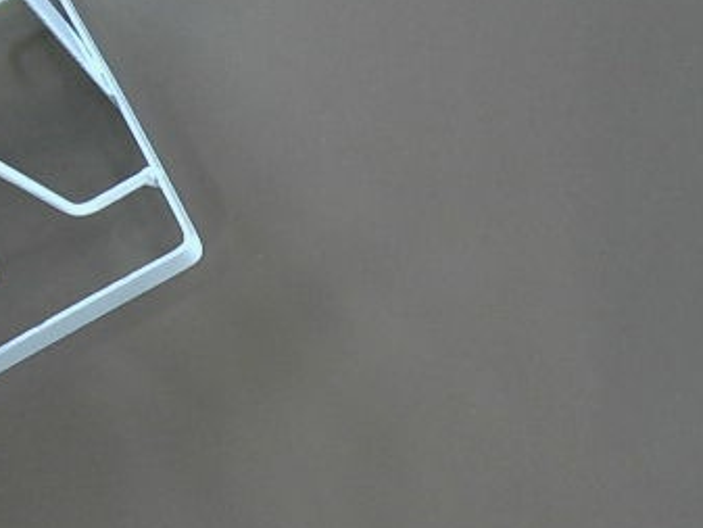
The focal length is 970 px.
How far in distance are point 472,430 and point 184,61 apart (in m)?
0.150

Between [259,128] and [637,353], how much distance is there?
13.7 centimetres

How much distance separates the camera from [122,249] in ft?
1.015

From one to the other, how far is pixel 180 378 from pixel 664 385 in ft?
0.477

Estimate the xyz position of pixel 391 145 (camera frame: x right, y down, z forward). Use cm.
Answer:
(1.3, -3.7, 30.8)

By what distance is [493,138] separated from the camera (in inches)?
11.99

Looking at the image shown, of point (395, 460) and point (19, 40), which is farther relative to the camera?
point (19, 40)

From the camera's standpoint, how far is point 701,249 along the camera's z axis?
0.289 metres

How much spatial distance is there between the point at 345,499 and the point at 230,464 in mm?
36

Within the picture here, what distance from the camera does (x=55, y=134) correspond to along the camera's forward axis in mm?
321

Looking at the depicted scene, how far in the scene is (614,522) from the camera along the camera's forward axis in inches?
10.75

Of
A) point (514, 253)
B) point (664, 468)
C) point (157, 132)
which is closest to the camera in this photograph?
point (664, 468)

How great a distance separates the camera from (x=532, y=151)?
0.992ft

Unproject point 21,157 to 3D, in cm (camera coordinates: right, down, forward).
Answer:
(-10.5, -3.4, 32.0)

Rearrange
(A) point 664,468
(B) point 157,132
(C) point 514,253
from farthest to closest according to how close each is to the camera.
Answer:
(B) point 157,132
(C) point 514,253
(A) point 664,468

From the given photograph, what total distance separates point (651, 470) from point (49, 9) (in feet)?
0.709

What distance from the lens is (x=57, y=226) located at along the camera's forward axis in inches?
12.33

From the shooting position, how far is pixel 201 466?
29.1 cm

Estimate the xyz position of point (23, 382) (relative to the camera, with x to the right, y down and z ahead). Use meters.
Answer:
(-0.100, 0.037, 0.303)

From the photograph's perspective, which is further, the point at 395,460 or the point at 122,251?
the point at 122,251

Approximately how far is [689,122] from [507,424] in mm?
110

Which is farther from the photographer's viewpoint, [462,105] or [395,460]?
[462,105]

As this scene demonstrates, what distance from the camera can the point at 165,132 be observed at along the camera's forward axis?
31.7cm
